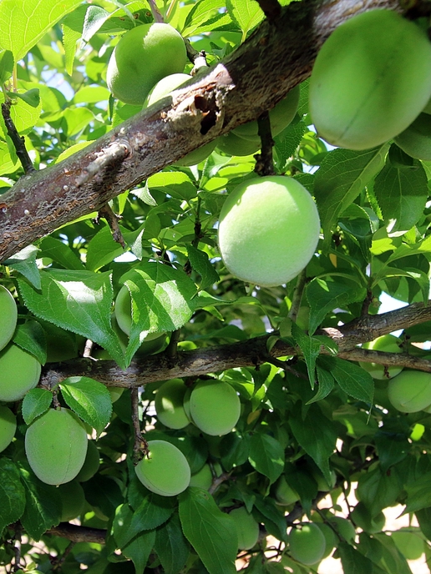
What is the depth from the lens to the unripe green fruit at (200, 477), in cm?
41.3
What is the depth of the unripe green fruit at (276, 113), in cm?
18.4
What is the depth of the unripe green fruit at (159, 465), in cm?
32.8
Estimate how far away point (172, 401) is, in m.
0.374
